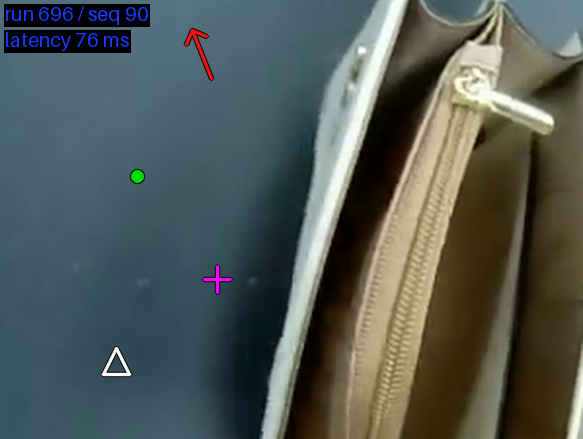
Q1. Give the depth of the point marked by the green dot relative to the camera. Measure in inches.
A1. 6.8 inches

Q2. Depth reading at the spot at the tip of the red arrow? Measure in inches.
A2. 7.4 inches

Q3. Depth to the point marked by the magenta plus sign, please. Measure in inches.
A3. 7.0 inches

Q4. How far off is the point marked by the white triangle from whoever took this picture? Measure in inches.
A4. 6.2 inches

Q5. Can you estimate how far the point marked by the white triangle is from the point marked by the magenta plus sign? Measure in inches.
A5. 2.2 inches

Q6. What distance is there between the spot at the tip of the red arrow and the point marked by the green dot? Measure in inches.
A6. 3.0 inches

